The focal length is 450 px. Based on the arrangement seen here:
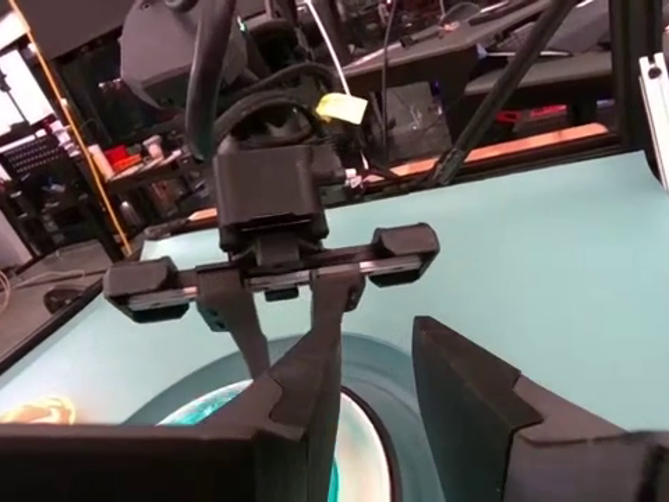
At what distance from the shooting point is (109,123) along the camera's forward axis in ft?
9.91

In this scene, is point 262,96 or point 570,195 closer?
point 262,96

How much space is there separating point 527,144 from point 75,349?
624mm

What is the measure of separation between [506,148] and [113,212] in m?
2.19

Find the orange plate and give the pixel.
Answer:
(36, 414)

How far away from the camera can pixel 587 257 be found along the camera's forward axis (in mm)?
369

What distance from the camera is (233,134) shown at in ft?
0.76

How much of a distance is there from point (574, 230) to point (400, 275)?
22.8cm

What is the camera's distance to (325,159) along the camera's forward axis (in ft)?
0.68

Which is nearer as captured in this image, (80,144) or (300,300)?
(300,300)

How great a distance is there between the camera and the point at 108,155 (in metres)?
2.56

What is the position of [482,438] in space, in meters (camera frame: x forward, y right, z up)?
(0.067, 0.022, -0.028)

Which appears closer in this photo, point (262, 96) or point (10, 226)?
point (262, 96)

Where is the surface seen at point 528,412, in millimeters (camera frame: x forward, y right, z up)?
(62, 27, -22)

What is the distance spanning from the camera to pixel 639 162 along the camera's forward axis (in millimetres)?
472

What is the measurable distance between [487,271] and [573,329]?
0.330ft

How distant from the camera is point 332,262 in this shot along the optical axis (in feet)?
0.81

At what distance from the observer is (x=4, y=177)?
7.813ft
